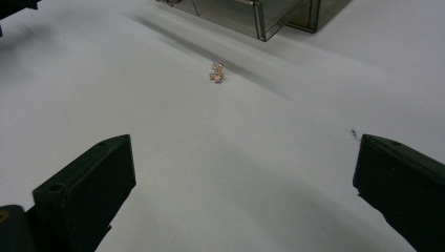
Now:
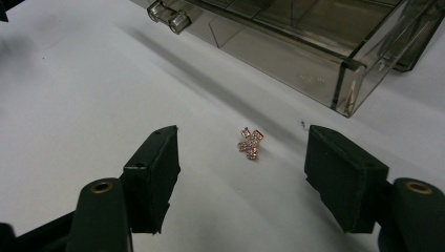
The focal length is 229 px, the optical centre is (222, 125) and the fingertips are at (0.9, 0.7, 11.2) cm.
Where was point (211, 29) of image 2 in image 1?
[193, 3]
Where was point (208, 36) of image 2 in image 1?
[191, 9]
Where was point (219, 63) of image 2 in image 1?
[201, 35]
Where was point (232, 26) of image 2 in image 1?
[208, 2]
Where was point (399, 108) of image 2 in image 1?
[308, 52]
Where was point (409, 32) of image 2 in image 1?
[308, 4]
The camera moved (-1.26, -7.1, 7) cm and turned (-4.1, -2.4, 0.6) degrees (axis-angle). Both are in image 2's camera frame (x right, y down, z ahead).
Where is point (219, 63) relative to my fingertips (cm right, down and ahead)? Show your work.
Same point in image 1: (201, 35)
Lens distortion: small
Without the rotation = (201, 35) rotated by (4.1, 2.4, -0.6) degrees = (209, 16)
Disparity in y = 16 − 63 = -47 px
Pixels from centre = 16 − 125 = -109 px
Depth = (focal length × move down − pixels from centre × move ahead) / disparity = (229 × (-7.1) − (-109) × 7) / (-47) = (-1625.9 − (-763)) / (-47) = -862.9 / (-47) = 18.4 cm
Right of the camera = (x − centre x) × depth / focal length = (219 − 222) × 18.4 / 229 = -0.2 cm
Down from the camera = (y − centre y) × depth / focal length = (63 − 125) × 18.4 / 229 = -5.0 cm
From the fingertips = (right, down, depth) − fingertips = (-0.2, -5.0, 18.4) − (0.9, 0.7, 11.2) = (-1.1, -5.7, 7.2) cm
Would closing now pinch that exact spot? no
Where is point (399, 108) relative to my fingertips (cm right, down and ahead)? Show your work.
Same point in image 1: (308, 52)
Lens distortion: small
Without the rotation = (308, 52) rotated by (4.1, 2.4, -0.6) degrees = (321, 31)
Disparity in x = 321 − 399 = -78 px
Pixels from centre = 321 − 222 = 99 px
Depth = (focal length × move right − pixels from centre × move ahead) / disparity = (229 × (-1.26) − 99 × 7) / (-78) = (-288.54 − 693) / (-78) = -981.54 / (-78) = 12.6 cm
Right of the camera ≈ 9.9 cm
Down from the camera ≈ -1.0 cm
From the fingertips = (right, down, depth) − fingertips = (9.9, -1.0, 12.6) − (0.9, 0.7, 11.2) = (9.0, -1.7, 1.4) cm
Would closing now pinch that exact spot? no
